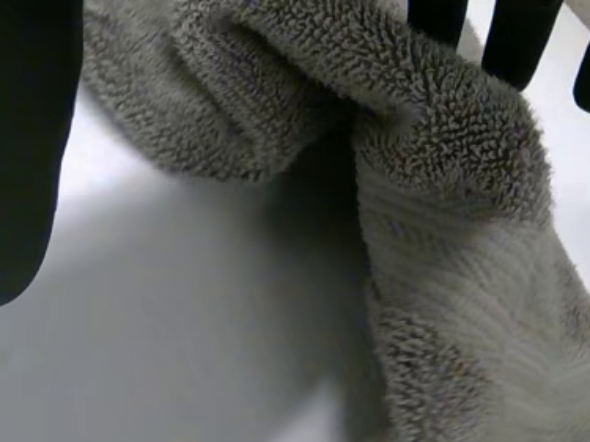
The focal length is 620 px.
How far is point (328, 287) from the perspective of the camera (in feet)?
0.692

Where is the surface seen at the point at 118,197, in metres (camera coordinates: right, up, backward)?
(-0.053, 0.007, -0.191)

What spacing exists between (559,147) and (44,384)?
1.140 ft

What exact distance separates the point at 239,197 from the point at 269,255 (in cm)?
2.3

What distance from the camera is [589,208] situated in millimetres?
365

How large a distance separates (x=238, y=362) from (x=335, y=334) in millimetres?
38

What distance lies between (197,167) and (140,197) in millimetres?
21

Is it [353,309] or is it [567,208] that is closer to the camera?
[353,309]

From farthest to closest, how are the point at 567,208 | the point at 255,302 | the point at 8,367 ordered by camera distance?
the point at 567,208
the point at 255,302
the point at 8,367

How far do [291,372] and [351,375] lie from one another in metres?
0.022

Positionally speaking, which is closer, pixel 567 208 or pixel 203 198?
pixel 203 198

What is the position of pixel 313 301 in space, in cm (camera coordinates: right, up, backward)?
(0.6, -2.7, -20.4)

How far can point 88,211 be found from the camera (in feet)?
0.600

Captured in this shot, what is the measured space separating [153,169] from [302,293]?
2.46 inches

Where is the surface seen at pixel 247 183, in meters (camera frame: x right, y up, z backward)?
(-0.016, 0.012, -0.212)

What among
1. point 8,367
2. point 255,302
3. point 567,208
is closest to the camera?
point 8,367

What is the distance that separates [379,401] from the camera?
0.196 meters

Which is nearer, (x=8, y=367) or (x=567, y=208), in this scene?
(x=8, y=367)

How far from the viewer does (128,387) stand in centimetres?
15.8

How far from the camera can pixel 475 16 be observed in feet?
1.472

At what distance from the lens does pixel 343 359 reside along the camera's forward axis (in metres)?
0.197

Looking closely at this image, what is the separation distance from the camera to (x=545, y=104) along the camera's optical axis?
42.3 cm

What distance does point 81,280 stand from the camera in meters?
0.169
